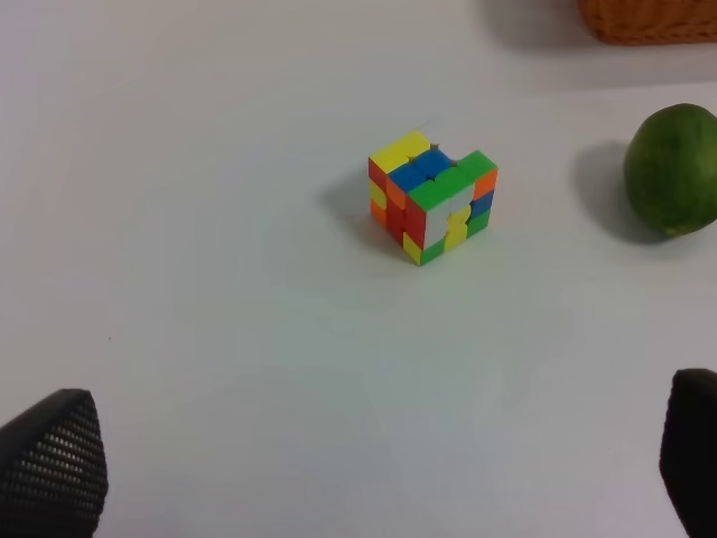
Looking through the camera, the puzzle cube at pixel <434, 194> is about 30.6 cm away.
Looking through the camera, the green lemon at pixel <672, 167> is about 31.4 cm away.
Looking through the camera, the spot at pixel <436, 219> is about 31.2 cm away.
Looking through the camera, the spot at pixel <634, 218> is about 35.5 cm away.
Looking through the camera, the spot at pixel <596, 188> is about 36.8 cm away.
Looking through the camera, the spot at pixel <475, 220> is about 33.8 cm away.
